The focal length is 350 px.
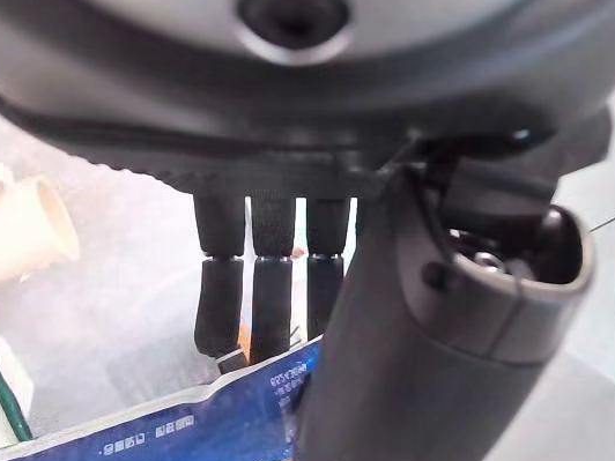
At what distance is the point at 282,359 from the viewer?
114 mm

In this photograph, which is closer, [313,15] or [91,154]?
[313,15]

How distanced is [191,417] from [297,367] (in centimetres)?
3.7

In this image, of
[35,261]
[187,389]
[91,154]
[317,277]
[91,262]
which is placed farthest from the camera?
[91,262]

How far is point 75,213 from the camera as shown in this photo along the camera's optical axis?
0.38 m

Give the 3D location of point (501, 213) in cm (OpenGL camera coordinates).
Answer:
(3.1, 0.3, -5.5)

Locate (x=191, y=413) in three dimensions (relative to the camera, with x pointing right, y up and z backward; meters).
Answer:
(-0.037, -0.059, -0.109)

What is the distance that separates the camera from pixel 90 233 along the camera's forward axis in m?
0.39

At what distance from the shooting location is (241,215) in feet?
0.48

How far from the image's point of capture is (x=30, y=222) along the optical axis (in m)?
0.29

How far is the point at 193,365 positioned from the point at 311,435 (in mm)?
493

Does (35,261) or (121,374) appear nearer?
(35,261)

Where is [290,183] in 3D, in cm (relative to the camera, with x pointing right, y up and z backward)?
(-0.3, 0.9, -7.0)

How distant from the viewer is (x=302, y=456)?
8.6 centimetres

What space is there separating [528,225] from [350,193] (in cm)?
3.3

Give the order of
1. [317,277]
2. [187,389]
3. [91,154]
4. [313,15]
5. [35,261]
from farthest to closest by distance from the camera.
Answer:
[35,261] > [317,277] > [187,389] > [91,154] > [313,15]

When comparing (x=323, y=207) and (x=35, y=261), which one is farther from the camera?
(x=35, y=261)

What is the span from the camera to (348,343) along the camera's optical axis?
6.7cm

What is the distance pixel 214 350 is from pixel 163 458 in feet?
0.14

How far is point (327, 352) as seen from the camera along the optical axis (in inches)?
2.94

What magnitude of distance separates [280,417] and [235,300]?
0.173ft

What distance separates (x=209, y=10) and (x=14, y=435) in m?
0.48

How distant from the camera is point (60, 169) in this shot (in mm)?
359
